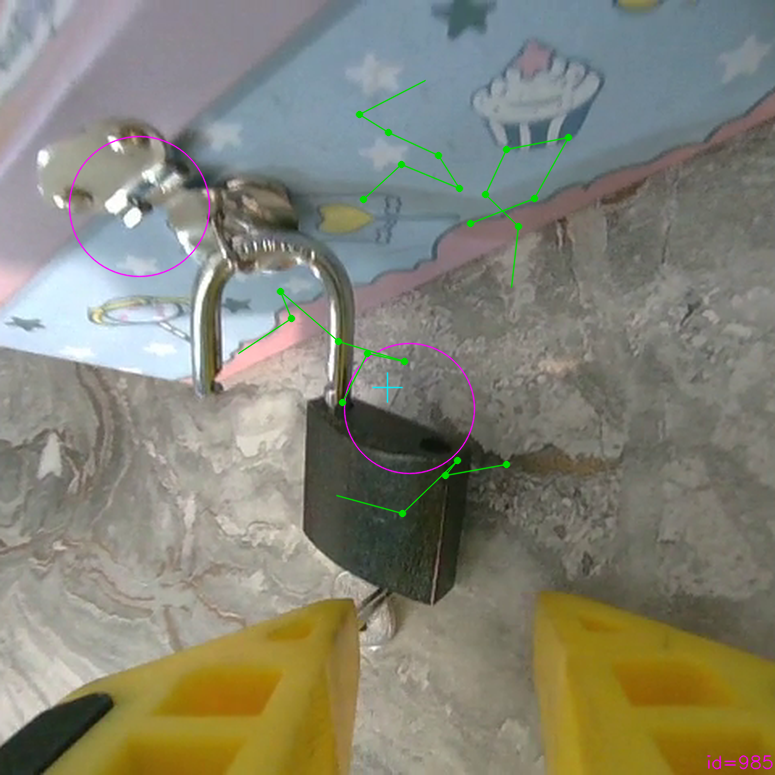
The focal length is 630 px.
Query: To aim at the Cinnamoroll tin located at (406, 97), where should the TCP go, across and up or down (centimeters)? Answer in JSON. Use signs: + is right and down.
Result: {"right_cm": -0.5, "down_cm": -7.1}
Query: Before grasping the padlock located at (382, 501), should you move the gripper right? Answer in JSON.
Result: {"answer": false}
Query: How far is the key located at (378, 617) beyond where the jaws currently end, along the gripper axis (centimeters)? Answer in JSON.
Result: {"answer_cm": 2.3}
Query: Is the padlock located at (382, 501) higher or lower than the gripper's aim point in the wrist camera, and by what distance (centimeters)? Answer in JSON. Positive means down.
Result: {"down_cm": -1.3}
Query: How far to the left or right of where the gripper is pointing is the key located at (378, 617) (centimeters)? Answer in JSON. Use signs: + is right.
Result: {"right_cm": -1.3}
